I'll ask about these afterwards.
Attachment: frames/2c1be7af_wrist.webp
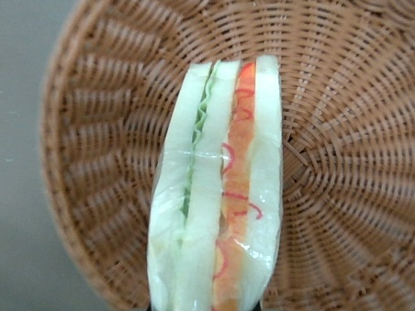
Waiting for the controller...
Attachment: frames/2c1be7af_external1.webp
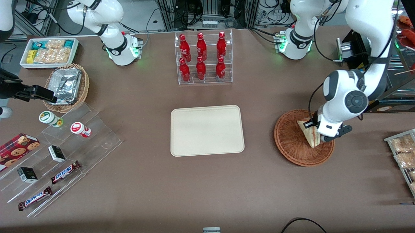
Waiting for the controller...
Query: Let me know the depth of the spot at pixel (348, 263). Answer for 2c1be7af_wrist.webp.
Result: 25.0 centimeters
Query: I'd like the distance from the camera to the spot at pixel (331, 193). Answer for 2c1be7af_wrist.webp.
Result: 24.0 centimeters
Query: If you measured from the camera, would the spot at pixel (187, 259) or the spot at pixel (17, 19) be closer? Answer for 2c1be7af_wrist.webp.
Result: the spot at pixel (187, 259)
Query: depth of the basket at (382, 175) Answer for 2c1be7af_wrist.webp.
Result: 22.9 centimeters
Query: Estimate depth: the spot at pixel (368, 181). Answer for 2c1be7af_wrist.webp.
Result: 23.2 centimeters
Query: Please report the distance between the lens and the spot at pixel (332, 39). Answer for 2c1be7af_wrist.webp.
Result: 22.1 centimeters
